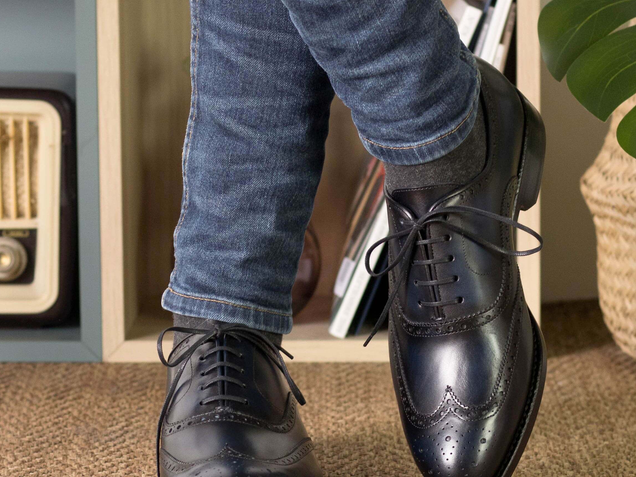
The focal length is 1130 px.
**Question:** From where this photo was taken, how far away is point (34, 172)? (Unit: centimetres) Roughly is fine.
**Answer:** 109 centimetres

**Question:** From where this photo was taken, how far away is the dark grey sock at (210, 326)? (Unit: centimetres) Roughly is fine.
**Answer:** 74 centimetres

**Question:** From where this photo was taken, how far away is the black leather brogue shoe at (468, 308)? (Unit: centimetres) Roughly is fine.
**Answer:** 70 centimetres

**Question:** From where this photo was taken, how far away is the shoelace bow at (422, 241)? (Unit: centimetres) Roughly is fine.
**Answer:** 71 centimetres

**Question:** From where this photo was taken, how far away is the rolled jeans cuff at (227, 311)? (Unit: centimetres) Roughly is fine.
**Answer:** 74 centimetres

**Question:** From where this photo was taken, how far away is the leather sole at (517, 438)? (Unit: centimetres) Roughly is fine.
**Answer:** 70 centimetres

